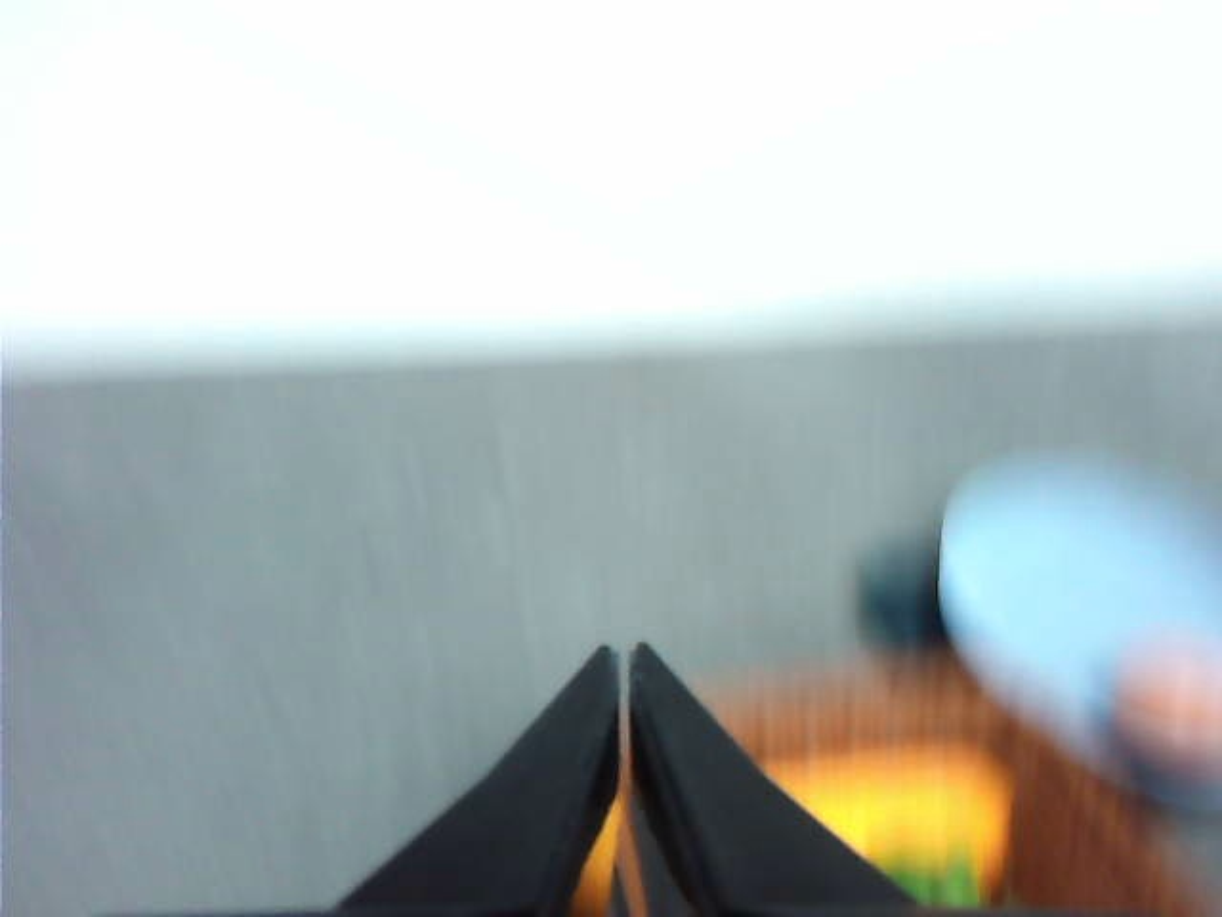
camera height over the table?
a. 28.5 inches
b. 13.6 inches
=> b.
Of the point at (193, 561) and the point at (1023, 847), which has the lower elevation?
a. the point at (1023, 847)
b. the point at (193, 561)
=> b.
